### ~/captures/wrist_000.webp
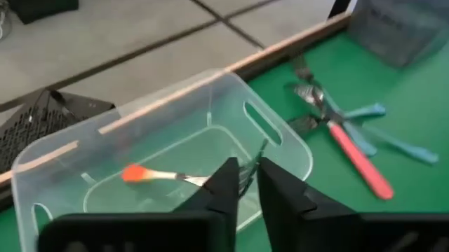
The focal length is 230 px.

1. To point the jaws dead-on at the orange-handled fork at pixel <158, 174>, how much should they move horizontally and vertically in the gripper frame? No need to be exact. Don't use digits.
eight centimetres left; seven centimetres down
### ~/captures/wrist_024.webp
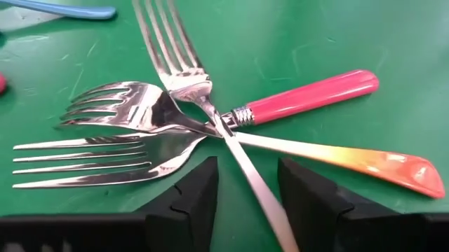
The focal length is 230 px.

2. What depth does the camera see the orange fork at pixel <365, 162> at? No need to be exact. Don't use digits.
ten centimetres
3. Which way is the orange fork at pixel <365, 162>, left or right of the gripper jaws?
right
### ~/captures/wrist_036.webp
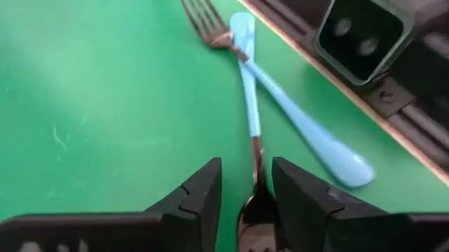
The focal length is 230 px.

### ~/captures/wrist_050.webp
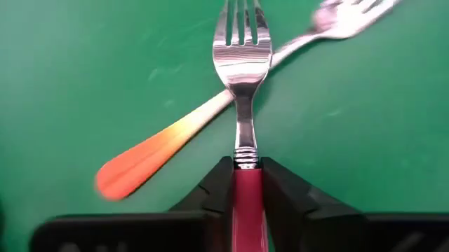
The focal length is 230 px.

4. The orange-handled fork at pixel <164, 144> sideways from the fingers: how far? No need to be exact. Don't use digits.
four centimetres left
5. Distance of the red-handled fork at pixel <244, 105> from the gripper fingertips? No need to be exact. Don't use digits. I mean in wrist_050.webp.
three centimetres
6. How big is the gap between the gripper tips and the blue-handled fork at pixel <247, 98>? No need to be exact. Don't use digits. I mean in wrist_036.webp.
four centimetres
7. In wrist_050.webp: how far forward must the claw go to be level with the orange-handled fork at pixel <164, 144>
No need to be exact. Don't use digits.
one centimetre
